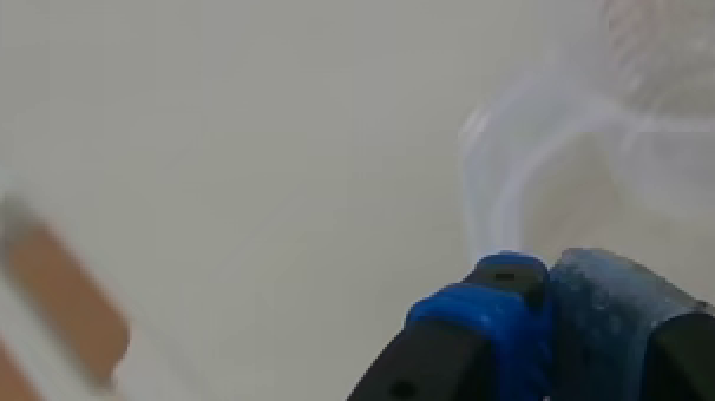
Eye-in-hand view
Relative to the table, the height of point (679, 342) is 20cm.
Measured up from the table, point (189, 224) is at 0cm.
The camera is 30cm above the table.
